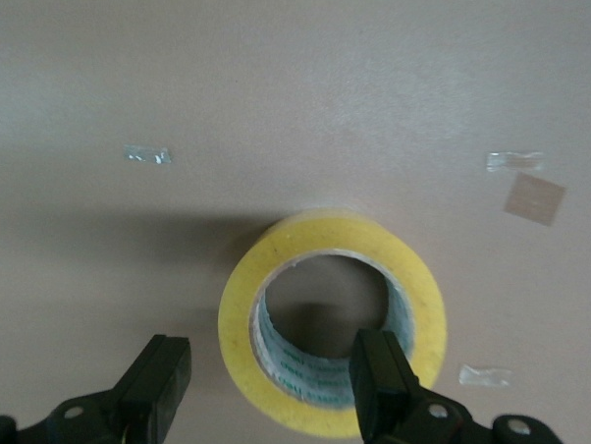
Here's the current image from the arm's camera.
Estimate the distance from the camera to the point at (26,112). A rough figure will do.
approximately 218 mm
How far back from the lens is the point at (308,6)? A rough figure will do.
approximately 205 mm
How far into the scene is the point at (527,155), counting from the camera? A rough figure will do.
approximately 212 mm
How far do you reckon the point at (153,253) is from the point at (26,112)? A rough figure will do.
approximately 109 mm
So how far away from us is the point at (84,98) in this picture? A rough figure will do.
approximately 216 mm
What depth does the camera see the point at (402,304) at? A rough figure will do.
approximately 187 mm
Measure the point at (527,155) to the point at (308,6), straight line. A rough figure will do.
approximately 148 mm
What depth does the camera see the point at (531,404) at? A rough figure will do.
approximately 233 mm
